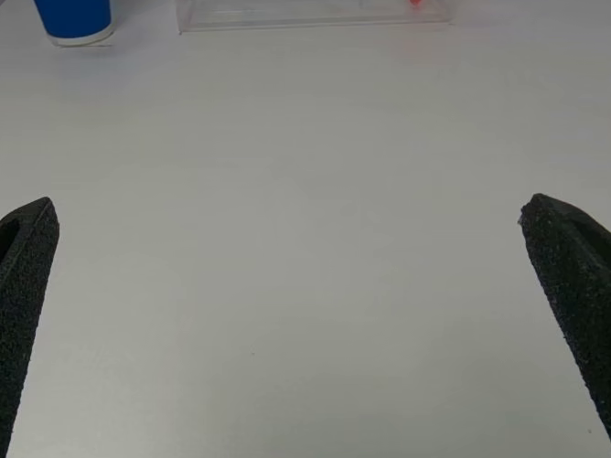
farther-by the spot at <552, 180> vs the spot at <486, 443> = 12.5 centimetres
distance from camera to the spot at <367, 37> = 50.1 centimetres
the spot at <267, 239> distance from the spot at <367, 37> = 26.1 centimetres
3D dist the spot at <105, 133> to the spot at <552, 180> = 28.1 centimetres
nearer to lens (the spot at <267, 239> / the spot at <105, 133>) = the spot at <267, 239>
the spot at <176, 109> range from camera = 41.4 centimetres
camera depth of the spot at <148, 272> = 29.2 centimetres
